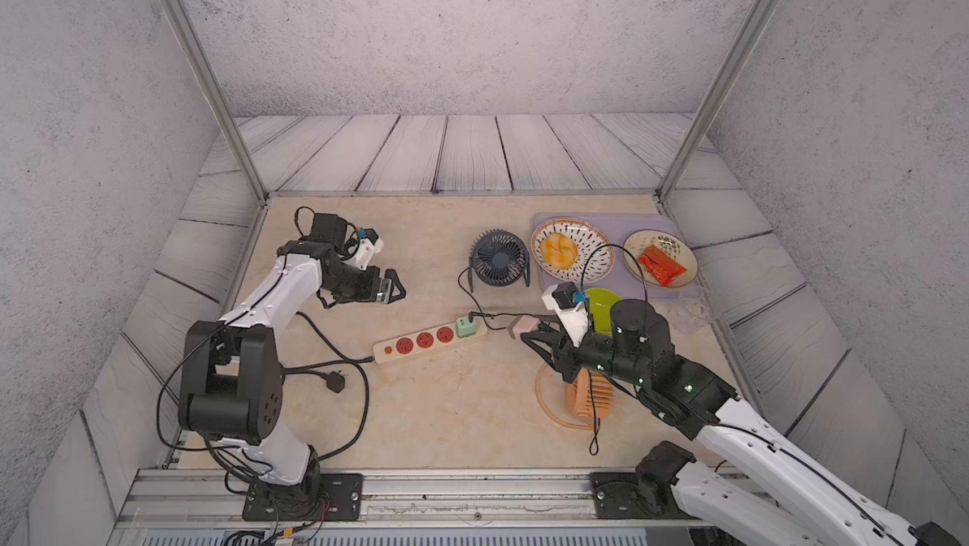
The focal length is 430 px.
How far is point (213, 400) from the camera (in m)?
0.465
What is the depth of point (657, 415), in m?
0.548
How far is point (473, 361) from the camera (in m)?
0.913
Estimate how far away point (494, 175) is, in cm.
122.9
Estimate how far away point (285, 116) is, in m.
1.078
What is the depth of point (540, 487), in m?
0.768
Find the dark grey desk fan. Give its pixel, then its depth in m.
(504, 246), 0.970 m
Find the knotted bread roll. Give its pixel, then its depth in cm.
(559, 251), 104.9 cm
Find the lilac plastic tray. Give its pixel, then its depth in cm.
(620, 227), 112.0 cm
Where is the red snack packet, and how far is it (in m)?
(653, 261), 1.045 m
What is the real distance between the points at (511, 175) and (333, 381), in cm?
72.5
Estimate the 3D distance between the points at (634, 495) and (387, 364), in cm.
50.5
